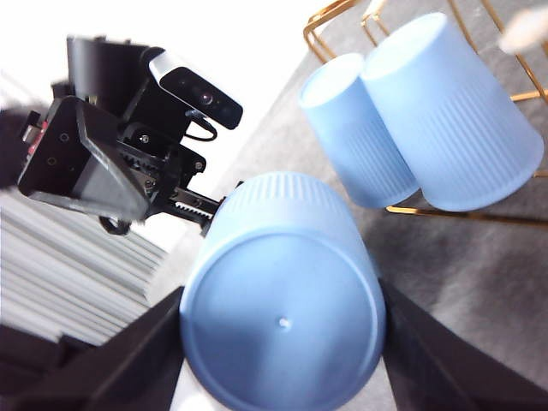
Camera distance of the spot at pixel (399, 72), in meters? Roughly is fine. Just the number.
0.22
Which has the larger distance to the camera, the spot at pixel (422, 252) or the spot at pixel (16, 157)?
spot at pixel (422, 252)
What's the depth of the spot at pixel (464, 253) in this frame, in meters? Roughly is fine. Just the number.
0.29
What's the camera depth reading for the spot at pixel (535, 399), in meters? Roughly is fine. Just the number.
0.06
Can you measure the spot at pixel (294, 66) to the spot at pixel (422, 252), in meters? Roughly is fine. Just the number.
0.75
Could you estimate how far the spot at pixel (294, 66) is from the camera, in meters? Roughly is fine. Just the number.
0.96
